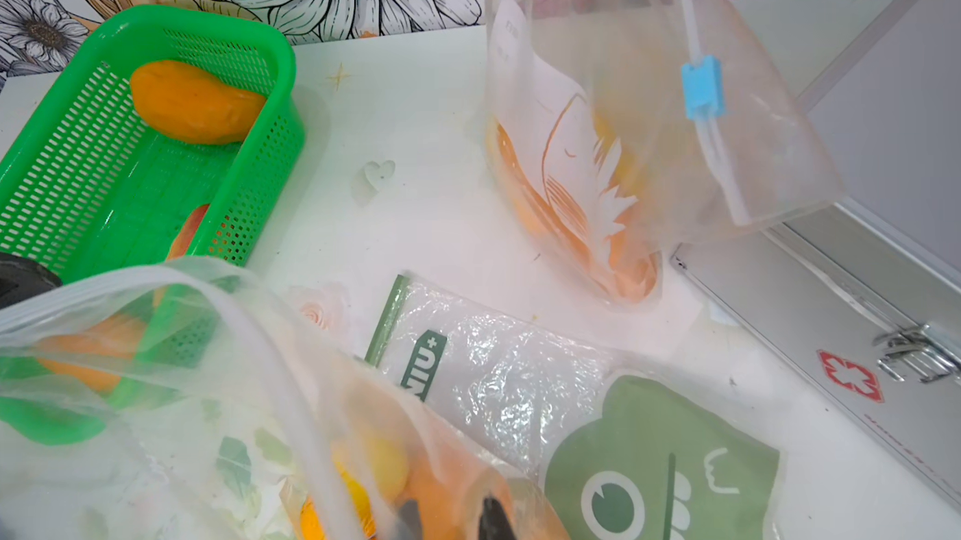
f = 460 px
the bag at (591, 70) lateral side relative to the gripper: right
fingertip plane to the metal case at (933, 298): 12.1 centimeters
the bag at (591, 70) depth from viewpoint: 22.9 centimeters
the metal case left-right relation to gripper: right
